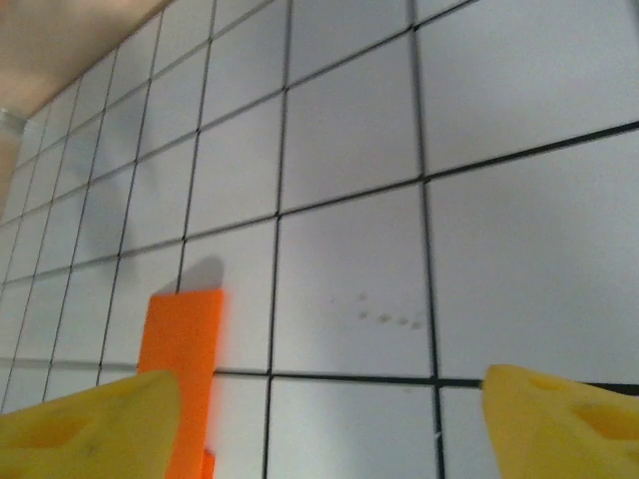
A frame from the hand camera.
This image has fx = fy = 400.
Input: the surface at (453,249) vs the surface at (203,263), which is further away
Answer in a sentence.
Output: The surface at (203,263), it's more distant.
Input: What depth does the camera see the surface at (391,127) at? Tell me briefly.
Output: 22.5 cm, roughly.
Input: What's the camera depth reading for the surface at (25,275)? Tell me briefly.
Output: 50.4 cm or so.
